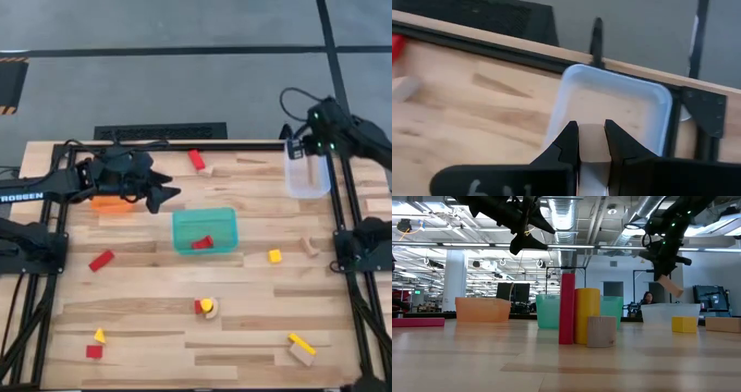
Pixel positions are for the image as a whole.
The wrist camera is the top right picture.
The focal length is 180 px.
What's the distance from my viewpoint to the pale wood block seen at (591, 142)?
I'd estimate 3.2 inches.
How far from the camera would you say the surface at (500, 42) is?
It's 11.4 inches away.
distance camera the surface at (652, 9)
It's 49.5 inches away.
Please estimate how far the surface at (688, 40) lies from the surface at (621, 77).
About 51.1 inches, straight-line.
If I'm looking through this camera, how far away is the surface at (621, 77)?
The camera is 8.6 inches from the surface at (621, 77).
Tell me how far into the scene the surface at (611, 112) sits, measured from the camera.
10.3 inches or so.
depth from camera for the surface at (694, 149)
I'd say 9.8 inches.
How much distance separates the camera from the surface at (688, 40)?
Roughly 47.4 inches.
